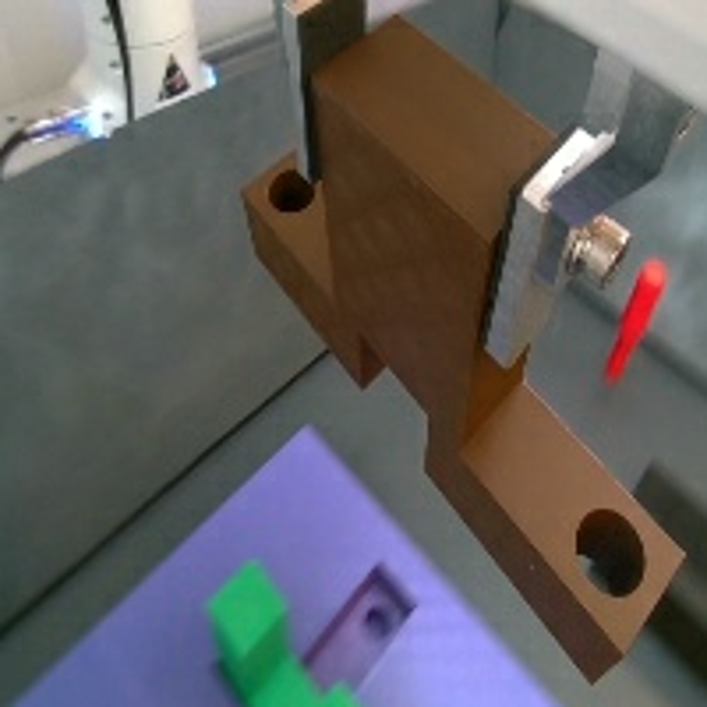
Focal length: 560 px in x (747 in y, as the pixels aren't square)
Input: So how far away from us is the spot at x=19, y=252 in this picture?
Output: 39.4 centimetres
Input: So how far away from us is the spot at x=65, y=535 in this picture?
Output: 40.8 centimetres
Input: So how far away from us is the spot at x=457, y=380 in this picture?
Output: 15.4 centimetres
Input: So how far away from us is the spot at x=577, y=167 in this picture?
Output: 9.9 centimetres
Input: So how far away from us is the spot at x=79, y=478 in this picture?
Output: 41.5 centimetres
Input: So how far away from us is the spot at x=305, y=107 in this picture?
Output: 15.0 centimetres
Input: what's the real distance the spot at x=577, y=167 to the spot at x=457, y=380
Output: 6.4 centimetres
